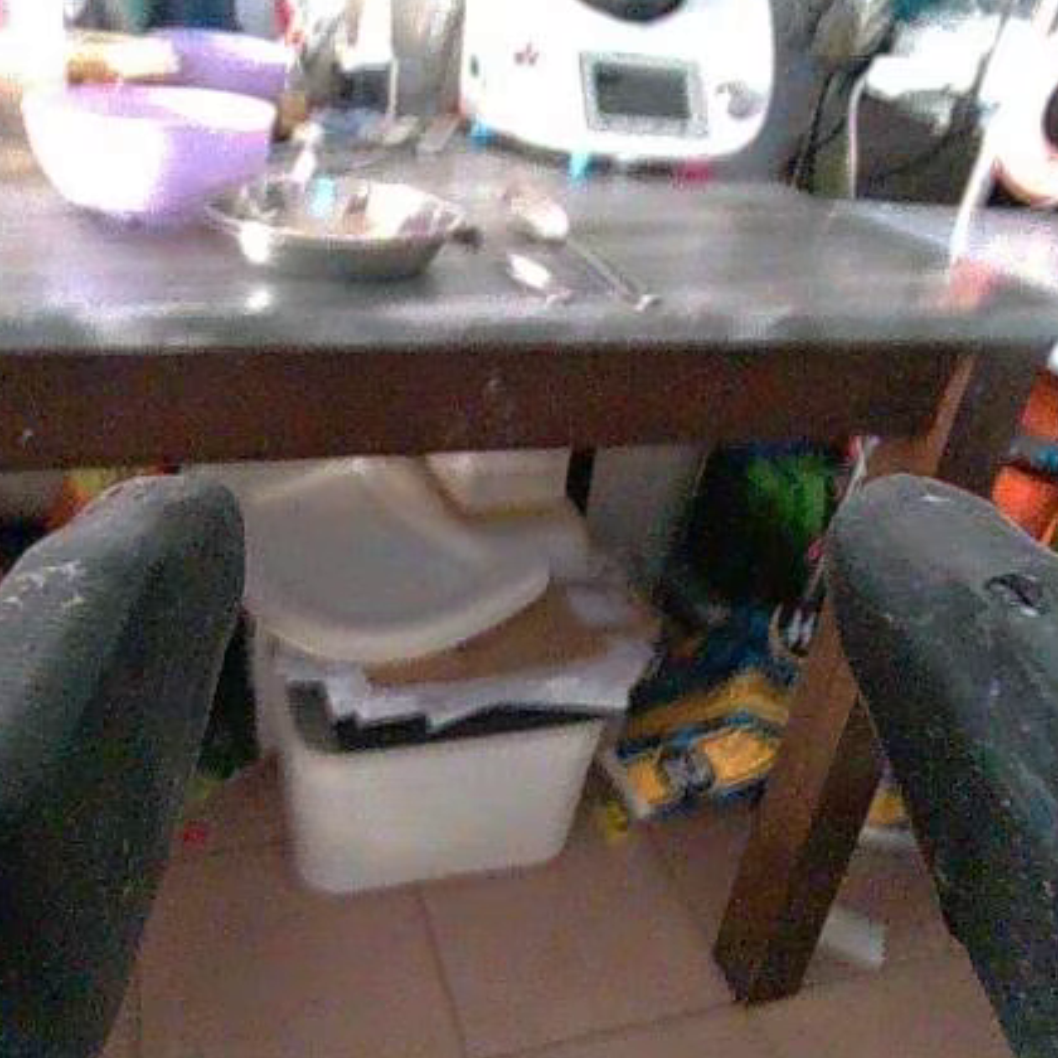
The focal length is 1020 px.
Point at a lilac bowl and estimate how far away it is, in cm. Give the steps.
Position in the image: (139, 154)
Opposite edges: (36, 154), (265, 154)
Size in pixels = 265 − 36 = 229 px
Actual size ≈ 12.4 cm
Depth = focal length × actual size ÷ size in pixels = 1020 × 12.4 ÷ 229 = 55.2 cm
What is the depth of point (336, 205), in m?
0.600
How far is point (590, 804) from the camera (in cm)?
116.5
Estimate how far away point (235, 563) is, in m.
0.100
